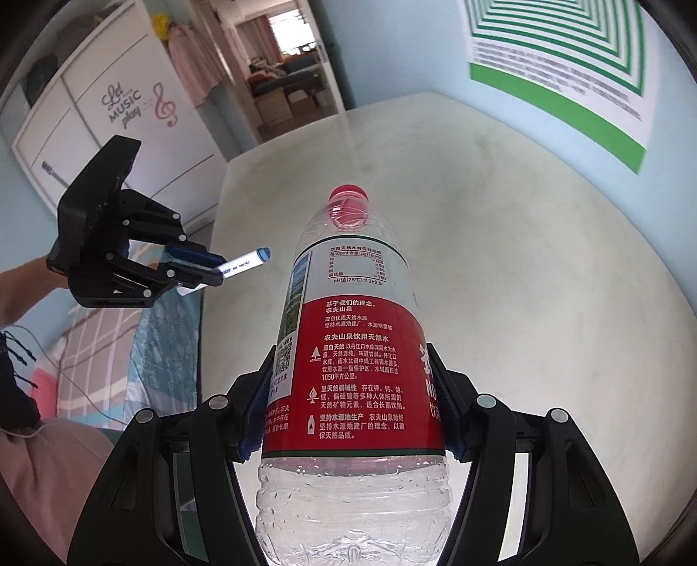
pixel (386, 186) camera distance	16 in
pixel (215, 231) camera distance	19 in
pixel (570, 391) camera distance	7 in
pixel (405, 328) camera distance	4 in
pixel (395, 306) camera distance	4 in
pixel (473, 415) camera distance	3 in
